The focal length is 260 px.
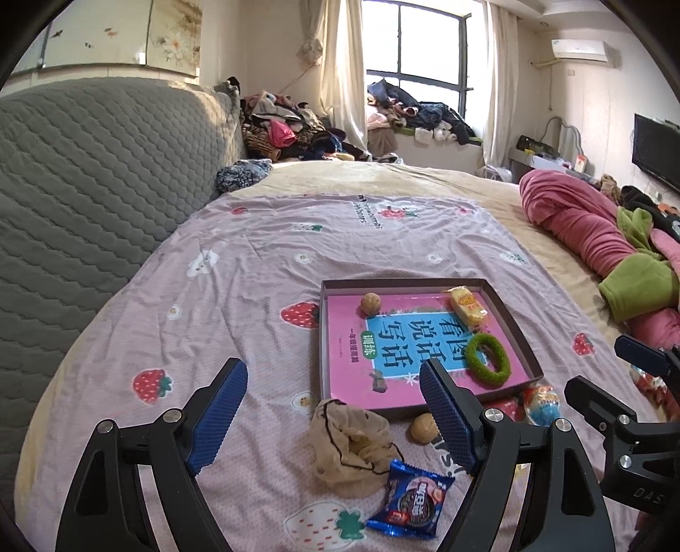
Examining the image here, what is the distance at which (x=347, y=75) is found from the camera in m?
1.81

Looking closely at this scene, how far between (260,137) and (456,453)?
5.909ft

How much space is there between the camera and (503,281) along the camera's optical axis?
18.94 inches

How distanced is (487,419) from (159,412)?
333mm

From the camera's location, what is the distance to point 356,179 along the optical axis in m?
1.11

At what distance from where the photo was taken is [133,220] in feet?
1.74

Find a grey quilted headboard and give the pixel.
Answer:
[94, 178]

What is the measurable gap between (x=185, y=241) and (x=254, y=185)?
60.6cm

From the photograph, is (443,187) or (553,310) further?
(443,187)

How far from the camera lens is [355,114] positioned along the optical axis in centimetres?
204.3

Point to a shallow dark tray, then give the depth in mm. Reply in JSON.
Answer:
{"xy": [517, 331], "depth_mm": 341}

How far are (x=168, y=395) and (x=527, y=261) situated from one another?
0.79 m

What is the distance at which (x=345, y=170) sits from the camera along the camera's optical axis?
1.25 m

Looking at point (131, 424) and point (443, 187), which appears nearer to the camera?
point (131, 424)

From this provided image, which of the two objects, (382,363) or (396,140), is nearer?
(382,363)

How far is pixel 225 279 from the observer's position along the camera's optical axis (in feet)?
1.54

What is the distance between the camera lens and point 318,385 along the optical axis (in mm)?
314

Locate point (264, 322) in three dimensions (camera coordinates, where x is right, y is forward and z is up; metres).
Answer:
(-0.109, 0.392, -0.048)

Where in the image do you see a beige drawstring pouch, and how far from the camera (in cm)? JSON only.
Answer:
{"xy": [351, 446], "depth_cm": 22.3}

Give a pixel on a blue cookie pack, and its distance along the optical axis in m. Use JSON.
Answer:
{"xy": [410, 501], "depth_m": 0.175}

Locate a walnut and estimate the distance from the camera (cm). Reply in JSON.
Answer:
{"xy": [370, 304], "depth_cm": 39.7}

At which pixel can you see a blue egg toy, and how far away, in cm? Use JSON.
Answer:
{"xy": [542, 404], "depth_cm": 21.9}

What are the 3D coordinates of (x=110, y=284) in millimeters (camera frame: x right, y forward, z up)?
(-524, 442, 16)
